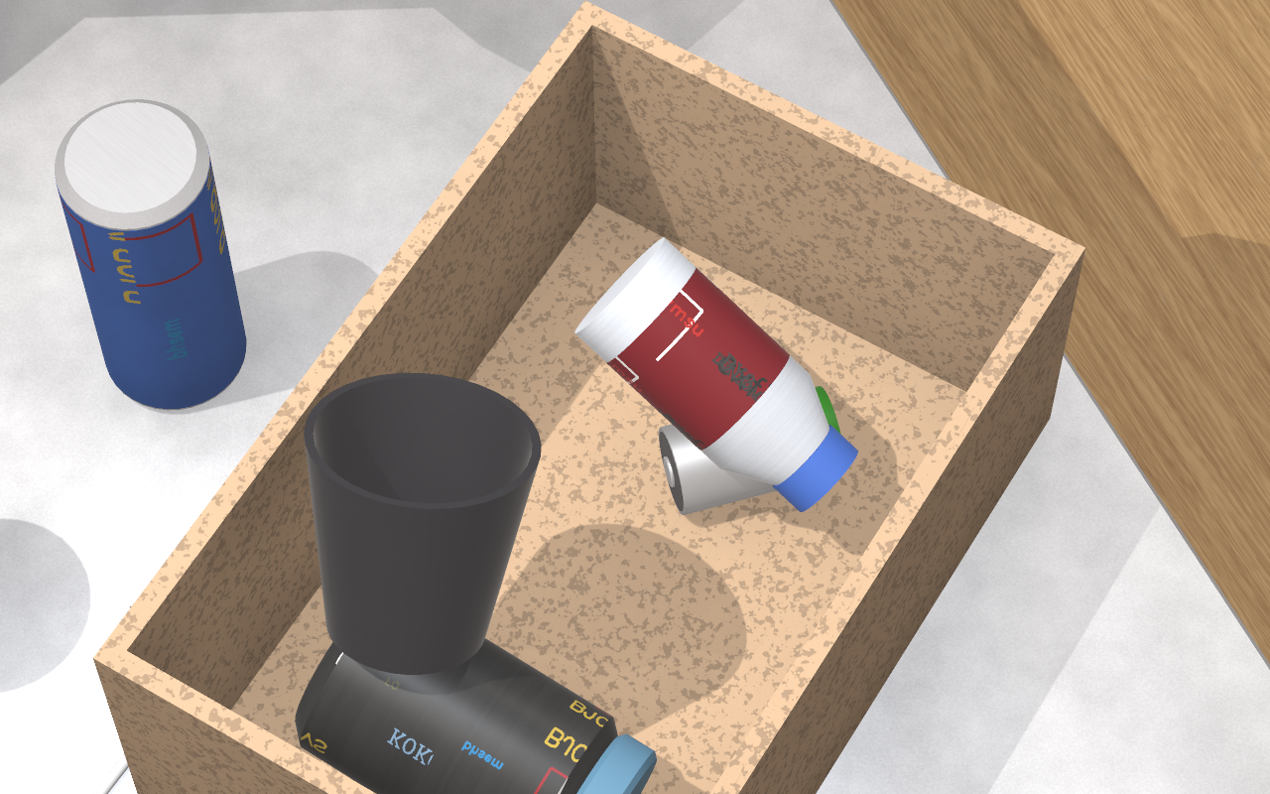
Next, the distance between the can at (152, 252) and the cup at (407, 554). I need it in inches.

6.5 inches

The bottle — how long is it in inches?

4.1 inches

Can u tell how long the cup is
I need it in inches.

3.8 inches

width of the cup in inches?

2.7 inches

